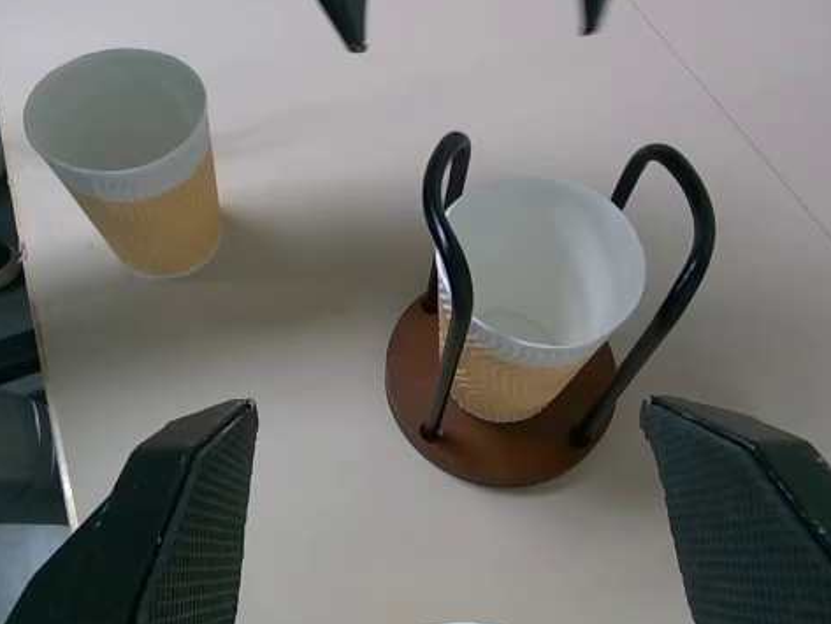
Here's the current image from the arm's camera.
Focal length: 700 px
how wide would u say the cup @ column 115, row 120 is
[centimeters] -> 6.7 cm
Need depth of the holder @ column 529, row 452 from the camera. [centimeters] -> 29.8 cm
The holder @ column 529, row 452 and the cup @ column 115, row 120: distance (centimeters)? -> 23.8 cm
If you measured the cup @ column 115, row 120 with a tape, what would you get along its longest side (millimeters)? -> 101 mm
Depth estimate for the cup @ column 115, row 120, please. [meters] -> 0.315 m
